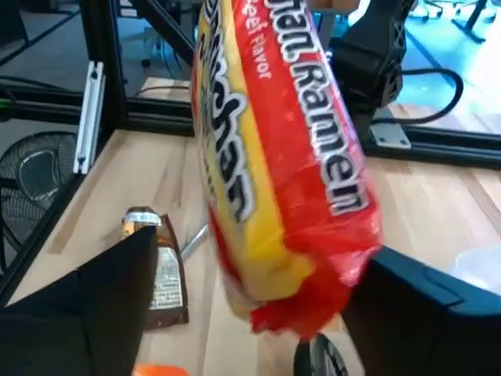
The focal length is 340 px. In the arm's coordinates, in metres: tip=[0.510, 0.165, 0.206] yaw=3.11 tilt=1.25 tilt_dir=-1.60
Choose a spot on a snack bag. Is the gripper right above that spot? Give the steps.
Snack bag: at (293, 207)
Spot straight below the gripper: (247, 244)
Offset right in the picture: about 0.006 m
Offset up in the picture: about -0.023 m, ignoring height (the point only appears above the landing spot because of the viewpoint)
Picture right, in the arm's axes = (cos(yaw), sin(yaw)) = (cos(3.11), sin(3.11)) = (-1.000, 0.032)
Picture up, in the arm's axes = (-sin(yaw), cos(yaw)) = (-0.032, -1.000)
Move = offset right * picture right + offset up * picture up = 0.006 * (-1.000, 0.032) + (-0.023) * (-0.032, -1.000) = (-0.005, 0.023) m
New position = tip + move = (0.510, 0.165) + (-0.005, 0.023) = (0.505, 0.188) m
Length of the move = sqrt((-0.005)^2 + 0.023^2) = 0.024 m
Lined up (within 0.02 m)? 0.024 >= 0.02, so no
